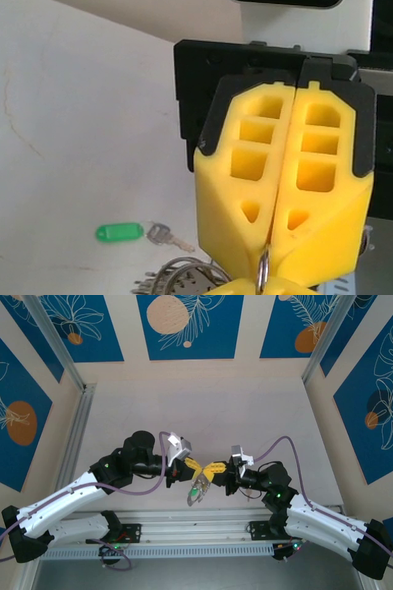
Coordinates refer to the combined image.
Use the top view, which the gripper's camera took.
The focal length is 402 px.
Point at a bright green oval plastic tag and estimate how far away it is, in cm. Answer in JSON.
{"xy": [119, 233], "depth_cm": 41.8}
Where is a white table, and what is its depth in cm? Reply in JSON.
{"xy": [27, 111], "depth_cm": 49.1}
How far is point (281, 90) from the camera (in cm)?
13.2
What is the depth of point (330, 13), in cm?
14.8
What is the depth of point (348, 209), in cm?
10.4
